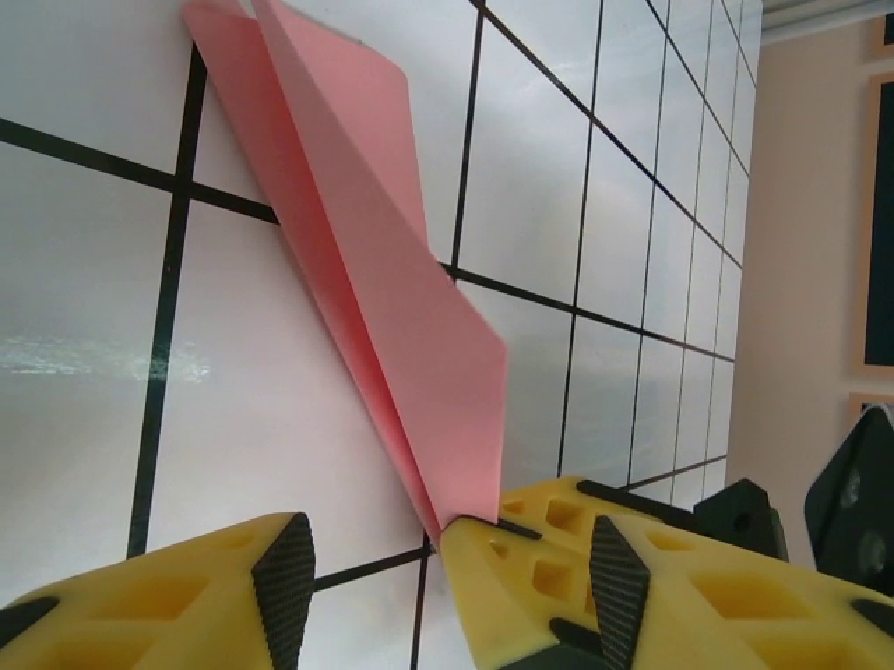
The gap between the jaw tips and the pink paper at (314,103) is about 106 mm.
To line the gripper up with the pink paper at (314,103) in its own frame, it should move 34 mm to the left and 64 mm up.
